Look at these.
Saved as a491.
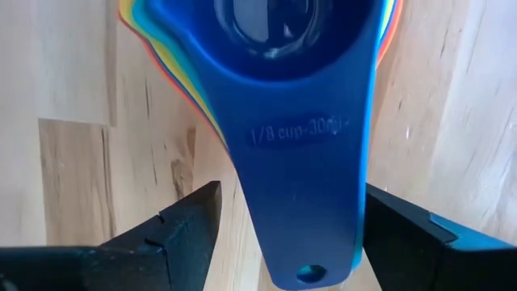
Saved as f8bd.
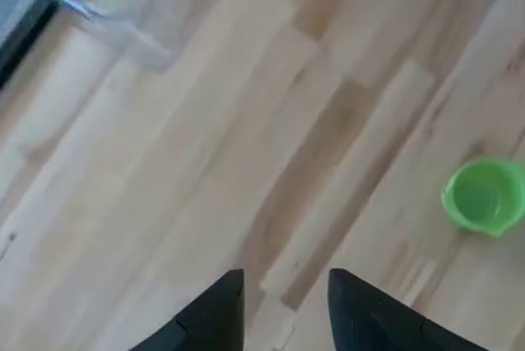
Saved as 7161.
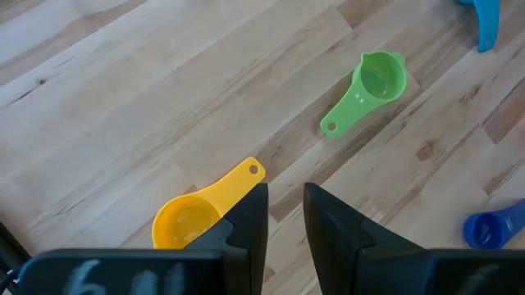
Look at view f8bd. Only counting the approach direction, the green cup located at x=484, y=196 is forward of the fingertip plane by 0.26 m.
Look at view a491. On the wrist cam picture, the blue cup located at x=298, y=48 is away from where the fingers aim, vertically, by 0.06 m up.
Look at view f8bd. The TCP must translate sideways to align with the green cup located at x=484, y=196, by 0.21 m to the right.
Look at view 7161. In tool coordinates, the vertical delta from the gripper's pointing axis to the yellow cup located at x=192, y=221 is 0.12 m down.
